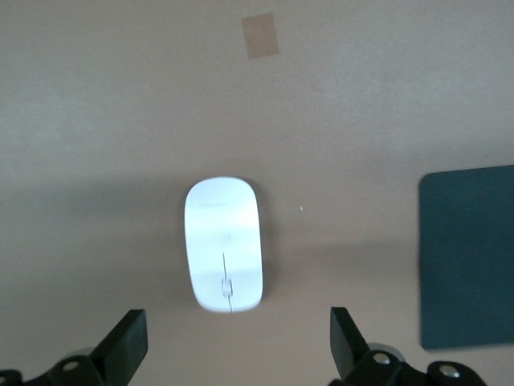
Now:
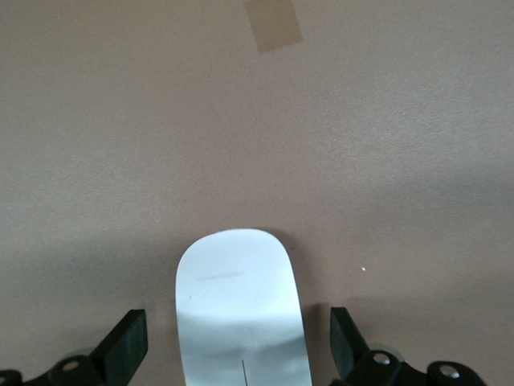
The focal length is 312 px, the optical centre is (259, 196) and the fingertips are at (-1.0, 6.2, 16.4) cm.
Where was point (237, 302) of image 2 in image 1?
[221, 221]
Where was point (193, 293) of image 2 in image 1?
[195, 214]
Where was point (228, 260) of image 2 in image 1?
[218, 196]
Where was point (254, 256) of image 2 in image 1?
[234, 194]
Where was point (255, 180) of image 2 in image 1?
[238, 146]
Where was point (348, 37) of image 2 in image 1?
[310, 54]
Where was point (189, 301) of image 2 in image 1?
[192, 218]
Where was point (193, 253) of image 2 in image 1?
[195, 190]
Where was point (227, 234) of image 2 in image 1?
[217, 180]
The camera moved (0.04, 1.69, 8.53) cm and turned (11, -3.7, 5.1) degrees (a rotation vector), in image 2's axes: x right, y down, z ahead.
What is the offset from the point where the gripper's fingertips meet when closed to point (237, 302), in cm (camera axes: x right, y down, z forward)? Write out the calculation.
In image 1: (221, 221)
Lens distortion: small
Corrected for the turn = (221, 221) rotated by (-11, 3.7, -5.1) degrees = (246, 285)
Parallax in y = 285 - 302 = -17 px
Pixels from centre = 285 - 196 = 89 px
Depth = (focal length · move down - pixels from centre · move ahead) / parallax = (312 · 1.69 - 89 · 8.53) / (-17) = (527.28 - 759.17) / (-17) = -231.89 / (-17) = 13.6 cm
Right of the camera = (x - centre x) · depth / focal length = (237 - 259) · 13.6 / 312 = -1.0 cm
Down from the camera = (y - centre y) · depth / focal length = (302 - 196) · 13.6 / 312 = 4.6 cm
Offset = (right, down, depth) - fingertips = (-1.0, 4.6, 13.6) - (-1.0, 6.2, 16.4) = (0.0, -1.6, -2.8) cm
Would closing now pinch that exact spot? no
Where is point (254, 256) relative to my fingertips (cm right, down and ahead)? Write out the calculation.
In image 1: (234, 194)
Lens distortion: small
Corrected for the turn = (234, 194) rotated by (-11, 3.7, -5.1) degrees = (257, 256)
Parallax in x = 257 - 254 = 3 px, too small to triangulate
Depth by eye ≈ 14.8 cm
Right of the camera = (x - centre x) · depth / focal length = (254 - 259) · 14.8 / 312 = -0.2 cm
Down from the camera = (y - centre y) · depth / focal length = (256 - 196) · 14.8 / 312 = 2.8 cm
Offset = (right, down, depth) - fingertips = (-0.2, 2.8, 14.8) - (-1.0, 6.2, 16.4) = (0.8, -3.4, -1.6) cm
Would closing now pinch that exact spot? no
